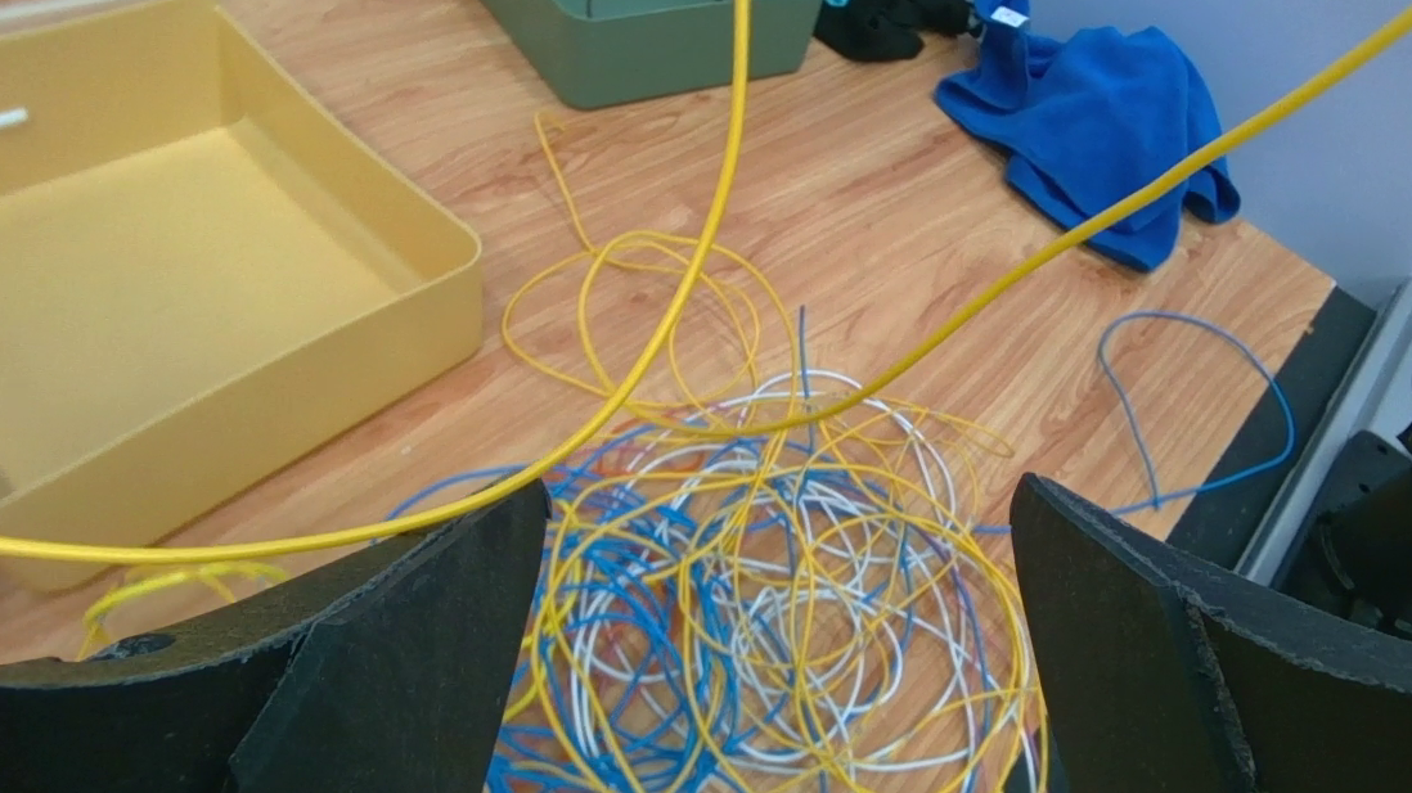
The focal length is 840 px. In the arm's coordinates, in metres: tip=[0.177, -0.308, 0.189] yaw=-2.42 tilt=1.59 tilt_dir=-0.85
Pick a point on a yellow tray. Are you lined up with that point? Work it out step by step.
Yellow tray: at (211, 279)
Spot straight below the gripper: (664, 777)
Gap right in the image ≈ -0.215 m
Gap up in the image ≈ 0.187 m
Image right, in the arm's axes = (cos(yaw), sin(yaw)) = (cos(-2.42), sin(-2.42)) = (-0.751, -0.661)
Image up, in the arm's axes = (-sin(yaw), cos(yaw)) = (0.661, -0.751)
Move = gap right * image right + gap up * image up = -0.215 * (-0.751, -0.661) + 0.187 * (0.661, -0.751) = (0.285, 0.002) m
Goal = tip + move = (0.177, -0.308) + (0.285, 0.002) = (0.462, -0.306) m
Length of the move = sqrt(0.285^2 + 0.002^2) = 0.285 m
Lined up (within 0.02 m)? 0.285 >= 0.02, so no
